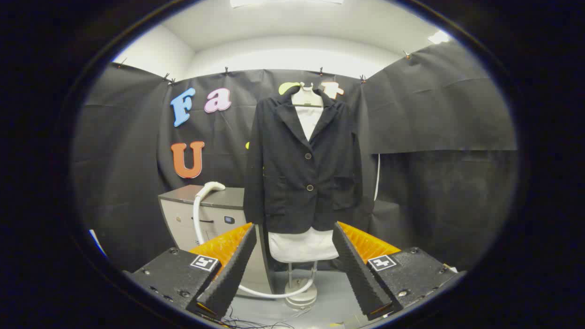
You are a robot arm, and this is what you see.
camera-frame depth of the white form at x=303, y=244 It's about 20.2 in away.
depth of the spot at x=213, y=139 It's about 36.3 in away.
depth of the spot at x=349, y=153 It's about 21.8 in away.
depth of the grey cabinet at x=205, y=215 It's about 20.4 in away.
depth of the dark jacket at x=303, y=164 It's about 20.5 in away.
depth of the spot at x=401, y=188 It's about 30.6 in away.
